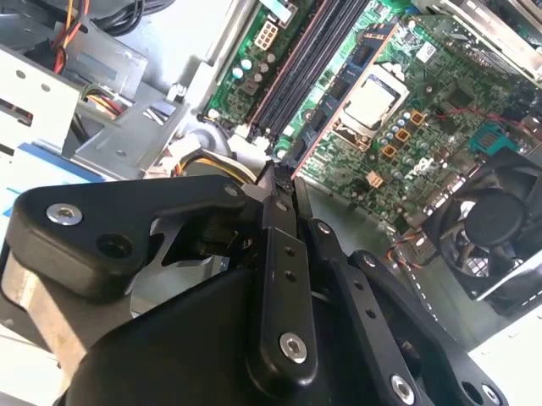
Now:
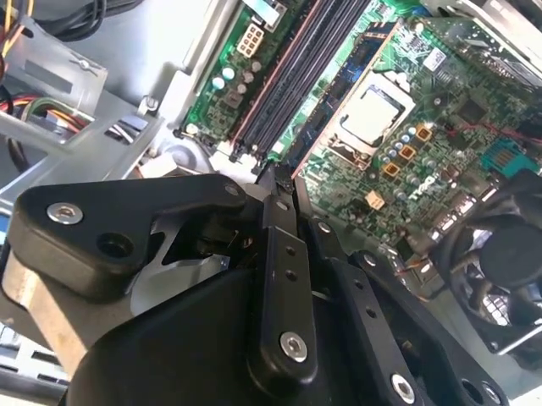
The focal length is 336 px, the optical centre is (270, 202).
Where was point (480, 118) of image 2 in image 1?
[467, 105]
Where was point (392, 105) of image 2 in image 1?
[389, 92]
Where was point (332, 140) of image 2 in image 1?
[336, 124]
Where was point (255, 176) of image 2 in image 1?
[267, 157]
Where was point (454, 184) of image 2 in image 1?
[445, 165]
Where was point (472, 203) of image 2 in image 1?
[461, 182]
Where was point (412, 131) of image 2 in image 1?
[406, 116]
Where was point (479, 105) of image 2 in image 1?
[466, 93]
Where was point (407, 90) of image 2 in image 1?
[402, 79]
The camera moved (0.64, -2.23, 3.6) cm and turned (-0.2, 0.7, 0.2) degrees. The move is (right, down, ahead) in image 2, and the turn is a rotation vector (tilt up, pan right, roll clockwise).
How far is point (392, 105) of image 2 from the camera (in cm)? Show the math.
In image 1: (389, 92)
Lens distortion: small
With the camera's turn undone = (389, 92) rotated by (0.2, -0.7, -0.2) degrees = (384, 91)
Shift in y = 91 - 105 = -14 px
Pixels from centre = 91 - 202 = -111 px
Depth = (focal length * move down - pixels from centre * move ahead) / shift = (336 * (-2.23) - (-111) * 3.6) / (-14) = (-749.28 - (-399.6)) / (-14) = -349.68 / (-14) = 25.0 cm
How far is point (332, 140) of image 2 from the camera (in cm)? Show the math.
In image 1: (336, 124)
Lens distortion: small
With the camera's turn undone = (336, 124) rotated by (0.2, -0.7, -0.2) degrees = (332, 123)
Shift in y = 123 - 140 = -17 px
Pixels from centre = 123 - 202 = -79 px
Depth = (focal length * move down - pixels from centre * move ahead) / shift = (336 * (-2.23) - (-79) * 3.6) / (-17) = (-749.28 - (-284.4)) / (-17) = -464.88 / (-17) = 27.3 cm
